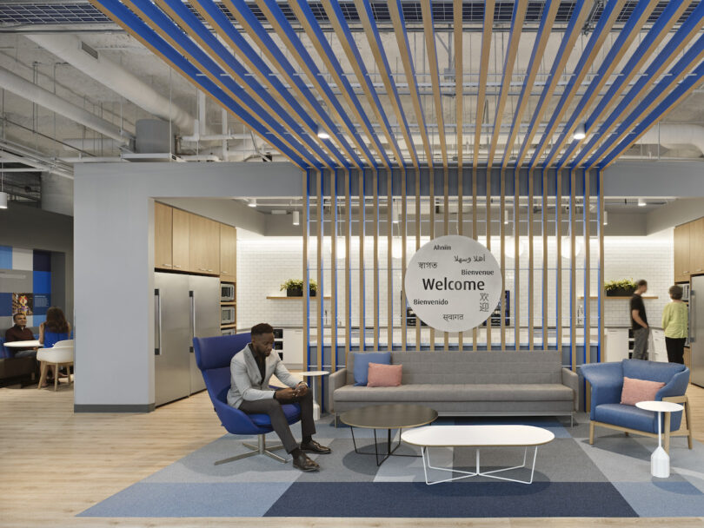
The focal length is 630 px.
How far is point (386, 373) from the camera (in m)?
6.828
